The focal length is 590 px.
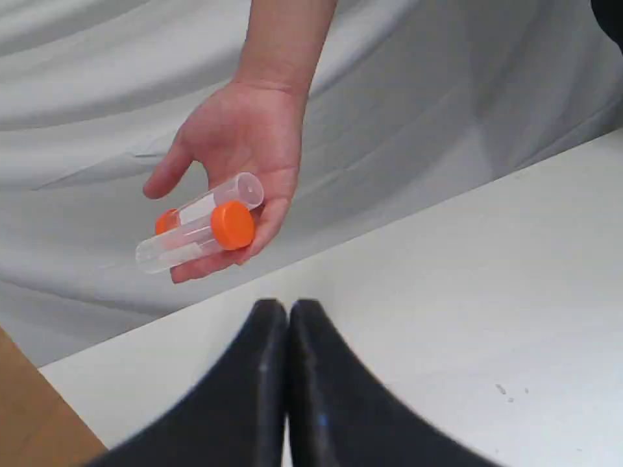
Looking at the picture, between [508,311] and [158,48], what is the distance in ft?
1.412

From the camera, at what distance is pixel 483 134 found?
2.619 ft

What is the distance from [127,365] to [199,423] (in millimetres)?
590

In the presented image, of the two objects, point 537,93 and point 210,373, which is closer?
point 210,373

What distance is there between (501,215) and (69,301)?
538mm

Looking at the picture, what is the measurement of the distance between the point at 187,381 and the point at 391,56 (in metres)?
0.453

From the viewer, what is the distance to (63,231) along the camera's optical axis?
0.706m

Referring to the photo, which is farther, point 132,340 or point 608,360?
point 132,340

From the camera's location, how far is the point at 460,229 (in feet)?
1.819

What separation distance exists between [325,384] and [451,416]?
31.1 cm

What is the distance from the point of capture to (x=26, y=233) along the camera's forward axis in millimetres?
698

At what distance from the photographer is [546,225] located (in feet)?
1.637

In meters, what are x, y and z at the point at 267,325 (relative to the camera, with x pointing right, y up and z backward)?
(-0.008, -0.016, -0.102)

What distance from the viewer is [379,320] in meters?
0.486

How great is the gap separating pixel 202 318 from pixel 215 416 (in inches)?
22.77

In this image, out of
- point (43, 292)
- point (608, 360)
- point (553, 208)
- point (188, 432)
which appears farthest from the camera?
point (43, 292)

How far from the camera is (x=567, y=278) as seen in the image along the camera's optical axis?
43.1 cm

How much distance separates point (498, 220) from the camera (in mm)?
537

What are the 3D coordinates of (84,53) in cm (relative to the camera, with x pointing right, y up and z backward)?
(-23.7, 18.8, -60.3)

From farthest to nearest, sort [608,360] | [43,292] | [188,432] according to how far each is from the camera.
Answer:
[43,292] > [608,360] > [188,432]

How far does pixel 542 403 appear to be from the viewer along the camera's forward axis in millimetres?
349

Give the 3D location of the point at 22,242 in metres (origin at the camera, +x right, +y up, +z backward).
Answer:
(-0.348, -0.011, -0.703)

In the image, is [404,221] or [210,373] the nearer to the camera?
[210,373]
